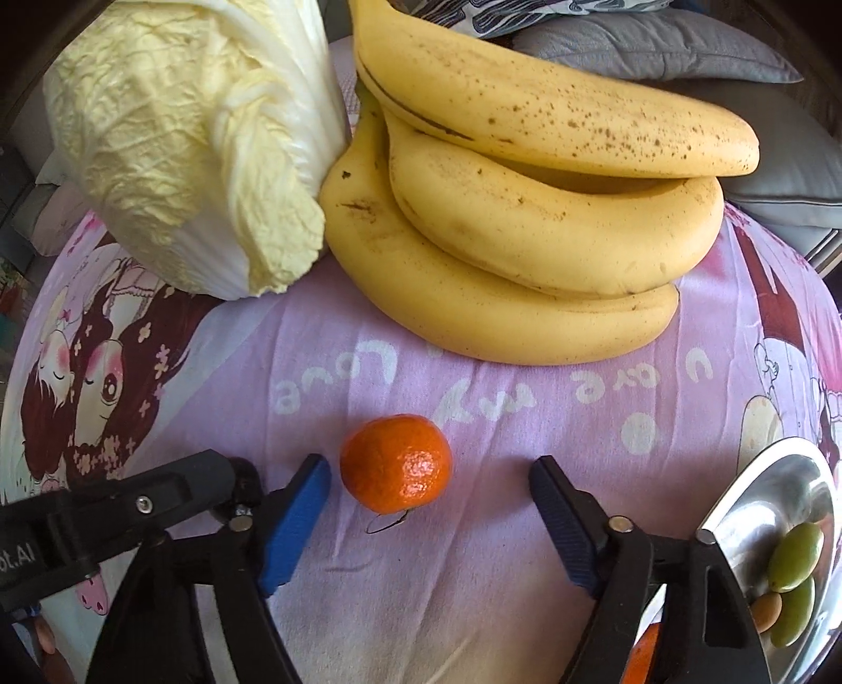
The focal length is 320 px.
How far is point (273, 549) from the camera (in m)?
0.065
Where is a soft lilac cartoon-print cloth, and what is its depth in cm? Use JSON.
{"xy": [460, 594], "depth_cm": 10.0}
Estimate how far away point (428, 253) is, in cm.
10.6
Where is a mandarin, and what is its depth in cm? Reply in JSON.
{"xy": [396, 464], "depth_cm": 9.3}
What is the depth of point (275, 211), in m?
0.058
